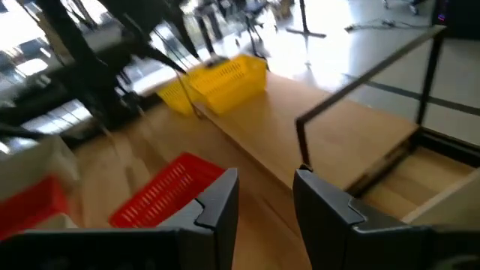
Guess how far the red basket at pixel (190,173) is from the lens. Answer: 41.3 centimetres
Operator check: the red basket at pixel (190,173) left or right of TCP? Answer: left
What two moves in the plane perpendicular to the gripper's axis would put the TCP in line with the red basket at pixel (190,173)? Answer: left: 10.1 centimetres / down: 15.0 centimetres
